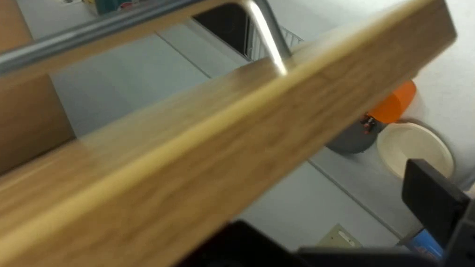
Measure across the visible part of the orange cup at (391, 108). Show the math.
Physical size: about 9.8 cm
Edge pixels: (378, 120), (416, 88)
Apparent size = sqrt((416 - 378)^2 + (120 - 88)^2) = 50 px
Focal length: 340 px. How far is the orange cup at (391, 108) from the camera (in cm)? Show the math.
Distance = focal length * physical size / apparent size = 340 * 9.8 / 50 = 66.6 cm
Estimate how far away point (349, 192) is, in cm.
84.3
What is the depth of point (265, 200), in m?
0.823
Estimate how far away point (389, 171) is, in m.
0.817
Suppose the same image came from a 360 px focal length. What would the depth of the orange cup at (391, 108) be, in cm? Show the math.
Distance = focal length * physical size / apparent size = 360 * 9.8 / 50 = 70.6 cm
